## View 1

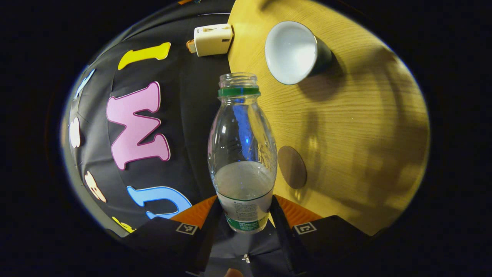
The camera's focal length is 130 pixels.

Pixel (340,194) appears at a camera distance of 10.5 centimeters.
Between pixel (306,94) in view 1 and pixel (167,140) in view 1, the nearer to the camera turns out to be pixel (306,94) in view 1.
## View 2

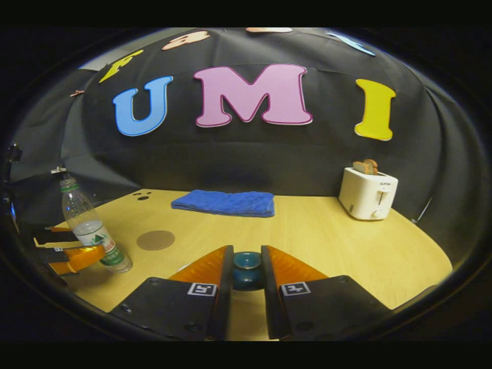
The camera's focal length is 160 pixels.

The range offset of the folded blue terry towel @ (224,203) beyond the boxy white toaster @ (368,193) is 19.5 centimeters.
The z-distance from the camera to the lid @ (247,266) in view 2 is 10.9 centimeters.
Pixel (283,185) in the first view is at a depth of 26.0 centimeters.
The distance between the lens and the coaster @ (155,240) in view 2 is 29.1 centimeters.
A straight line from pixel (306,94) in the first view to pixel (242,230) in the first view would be 20.7 centimeters long.
